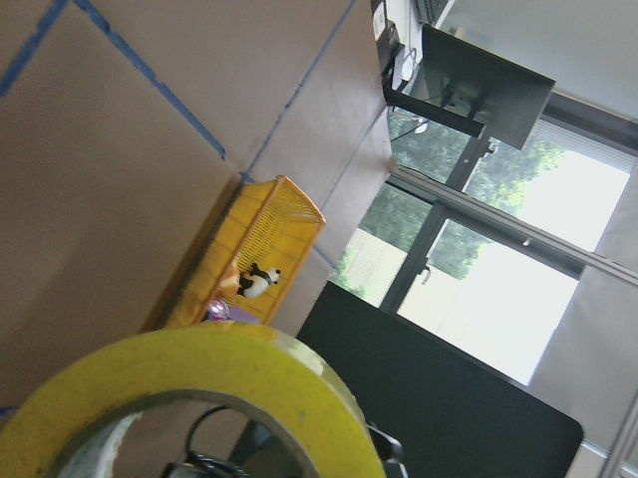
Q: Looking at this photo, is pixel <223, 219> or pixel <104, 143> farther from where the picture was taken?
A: Pixel <223, 219>
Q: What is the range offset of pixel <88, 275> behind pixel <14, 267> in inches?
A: 4.0 in
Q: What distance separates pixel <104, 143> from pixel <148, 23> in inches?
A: 5.4 in
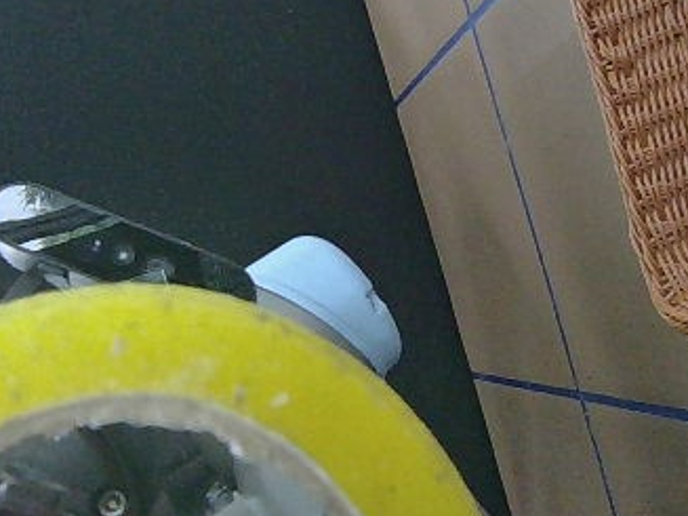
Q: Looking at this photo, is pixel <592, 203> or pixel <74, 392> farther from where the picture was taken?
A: Pixel <592, 203>
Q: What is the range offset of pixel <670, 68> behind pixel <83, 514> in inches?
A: 14.3 in
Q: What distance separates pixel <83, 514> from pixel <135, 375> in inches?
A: 3.5 in
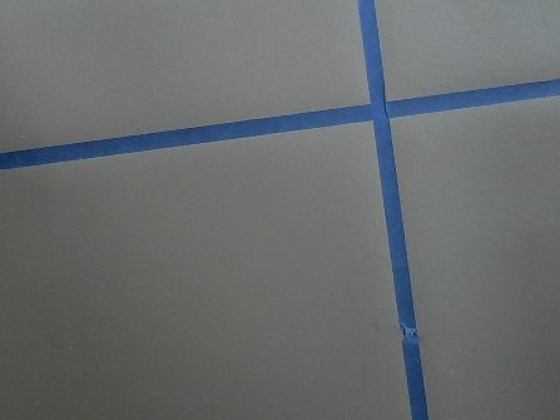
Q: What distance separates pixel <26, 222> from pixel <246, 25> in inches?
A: 6.9 in
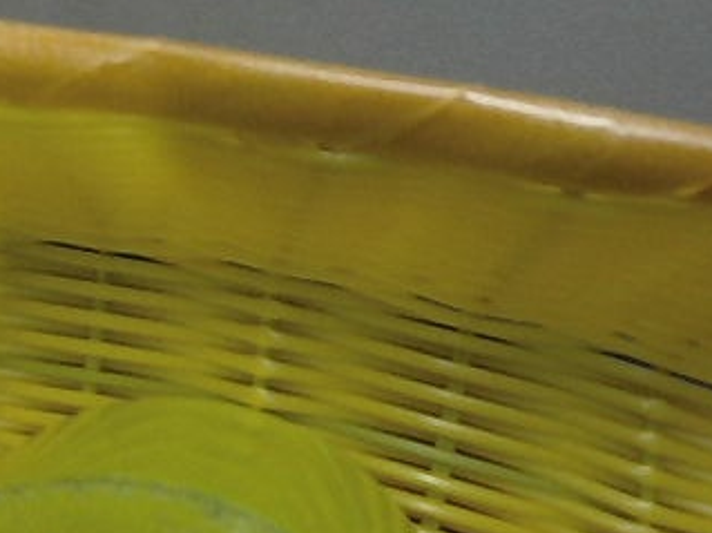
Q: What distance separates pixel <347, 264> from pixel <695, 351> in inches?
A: 2.6 in
